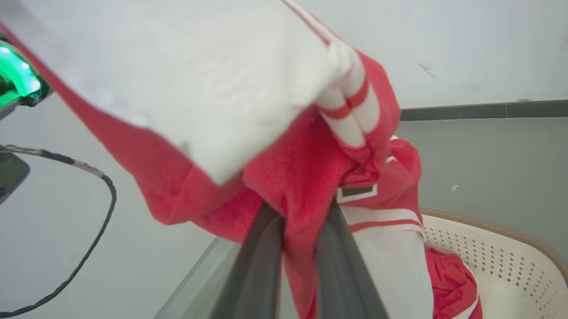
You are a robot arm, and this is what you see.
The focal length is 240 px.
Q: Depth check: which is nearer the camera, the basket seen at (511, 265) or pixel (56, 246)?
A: the basket seen at (511, 265)
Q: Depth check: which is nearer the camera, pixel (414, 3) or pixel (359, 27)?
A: pixel (414, 3)
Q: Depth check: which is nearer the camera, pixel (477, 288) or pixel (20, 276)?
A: pixel (477, 288)
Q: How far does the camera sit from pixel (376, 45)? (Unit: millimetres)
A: 644 mm
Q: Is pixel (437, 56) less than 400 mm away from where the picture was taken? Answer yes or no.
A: no
